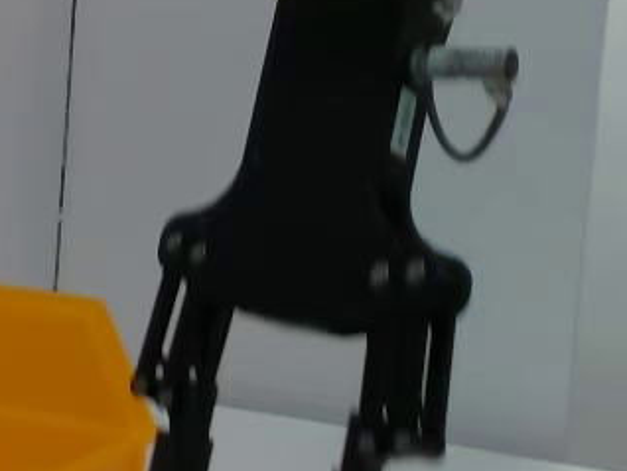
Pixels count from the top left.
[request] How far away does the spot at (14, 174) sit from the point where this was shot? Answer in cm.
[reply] 88.6cm
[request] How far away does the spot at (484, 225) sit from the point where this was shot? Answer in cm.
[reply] 87.3cm
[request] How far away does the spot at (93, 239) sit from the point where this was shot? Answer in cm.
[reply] 94.5cm
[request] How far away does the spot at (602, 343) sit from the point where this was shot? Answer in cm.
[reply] 261.2cm
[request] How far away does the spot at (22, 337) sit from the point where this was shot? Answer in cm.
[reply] 59.0cm
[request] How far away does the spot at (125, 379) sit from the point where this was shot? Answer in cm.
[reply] 57.9cm
